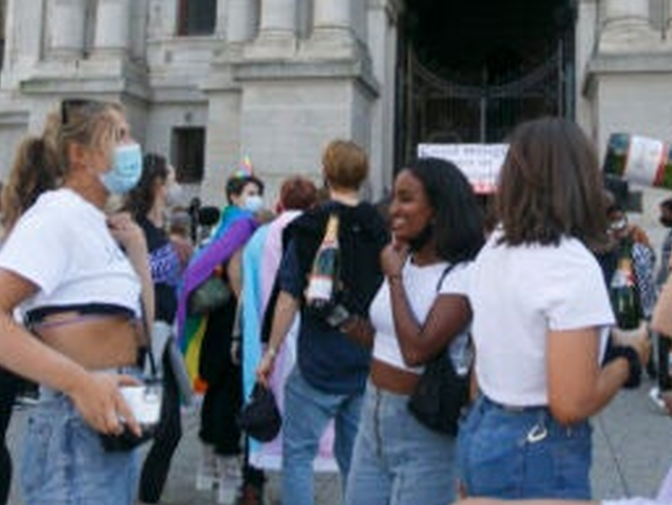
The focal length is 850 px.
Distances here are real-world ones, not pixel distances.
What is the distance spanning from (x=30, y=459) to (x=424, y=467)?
132 centimetres

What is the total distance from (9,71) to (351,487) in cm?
2193

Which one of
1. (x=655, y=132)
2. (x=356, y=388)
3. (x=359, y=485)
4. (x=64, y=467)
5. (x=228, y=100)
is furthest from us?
(x=228, y=100)

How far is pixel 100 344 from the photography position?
2.59 m

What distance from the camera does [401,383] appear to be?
3.20 metres

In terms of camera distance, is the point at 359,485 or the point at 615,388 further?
the point at 359,485

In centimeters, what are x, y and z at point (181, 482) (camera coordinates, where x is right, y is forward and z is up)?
(-113, 646, -167)

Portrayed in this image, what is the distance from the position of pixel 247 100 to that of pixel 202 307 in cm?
1083

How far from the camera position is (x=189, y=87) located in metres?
18.9

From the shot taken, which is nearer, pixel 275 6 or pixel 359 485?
pixel 359 485

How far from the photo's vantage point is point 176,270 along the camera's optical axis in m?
5.31

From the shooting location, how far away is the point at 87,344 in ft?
8.42

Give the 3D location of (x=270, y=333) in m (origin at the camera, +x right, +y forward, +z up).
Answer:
(-0.37, 4.92, -0.45)

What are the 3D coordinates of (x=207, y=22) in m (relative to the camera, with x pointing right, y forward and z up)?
(-2.98, 19.39, 5.38)

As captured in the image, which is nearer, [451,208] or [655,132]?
[451,208]

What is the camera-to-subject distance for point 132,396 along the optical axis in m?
2.41

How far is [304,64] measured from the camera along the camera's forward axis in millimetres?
15536

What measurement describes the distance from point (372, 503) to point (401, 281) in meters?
0.82

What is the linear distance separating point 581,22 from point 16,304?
15.7m

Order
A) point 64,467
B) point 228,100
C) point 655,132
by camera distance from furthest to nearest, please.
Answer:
point 228,100 → point 655,132 → point 64,467

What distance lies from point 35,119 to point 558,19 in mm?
11715

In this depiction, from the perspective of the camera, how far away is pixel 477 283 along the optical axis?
2761 millimetres

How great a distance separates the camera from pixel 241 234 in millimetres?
5439
